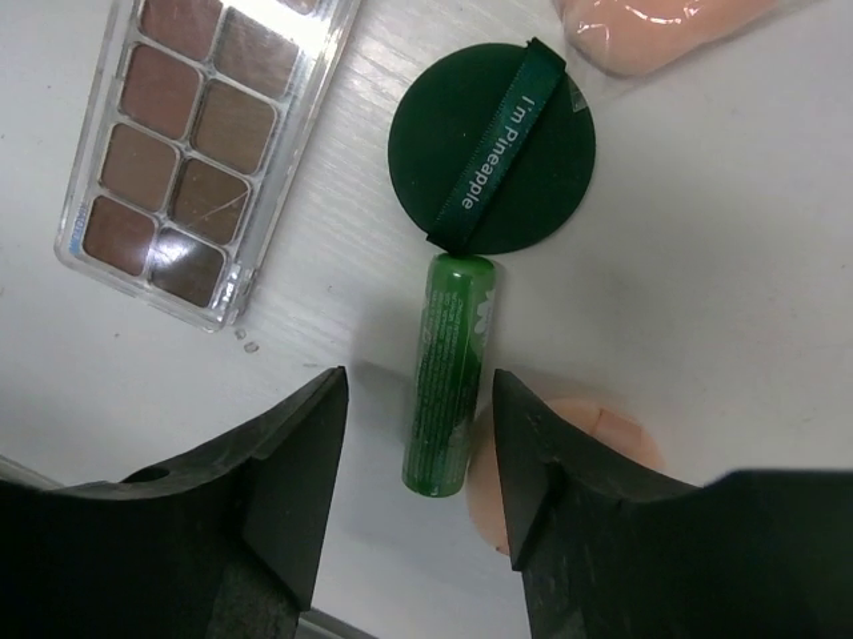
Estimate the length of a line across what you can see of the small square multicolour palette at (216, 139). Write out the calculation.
Real size ≈ 5.8 cm
Opposite edges: (92, 93), (295, 169)
Size in the image = sqrt((295 - 92)^2 + (169 - 93)^2) = 217 px
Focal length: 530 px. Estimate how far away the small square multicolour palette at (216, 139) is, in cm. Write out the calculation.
Distance = focal length * real size / size in the image = 530 * 5.8 / 217 = 14.2 cm
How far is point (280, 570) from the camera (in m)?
0.089
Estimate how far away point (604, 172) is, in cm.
13.6
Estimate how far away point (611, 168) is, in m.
0.136
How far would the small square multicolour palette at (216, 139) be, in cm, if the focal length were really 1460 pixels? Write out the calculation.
Distance = focal length * real size / size in the image = 1460 * 5.8 / 217 = 39.0 cm
